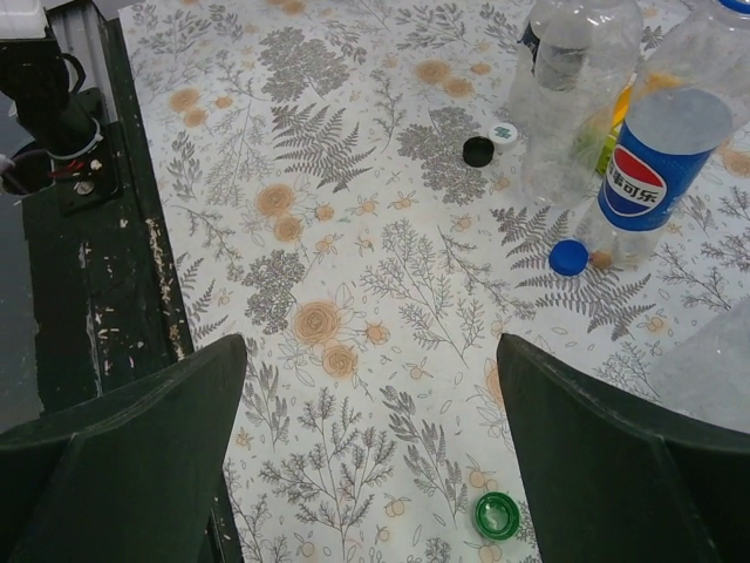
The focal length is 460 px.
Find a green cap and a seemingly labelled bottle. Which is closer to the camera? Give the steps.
Green cap: at (496, 513), depth ≈ 31.4 cm
Seemingly labelled bottle: at (691, 90), depth ≈ 23.7 cm
Compare the depths: 23.7 < 31.4
Answer: seemingly labelled bottle
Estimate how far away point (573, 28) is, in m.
0.28
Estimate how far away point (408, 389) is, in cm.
36.4
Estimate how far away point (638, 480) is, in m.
0.07
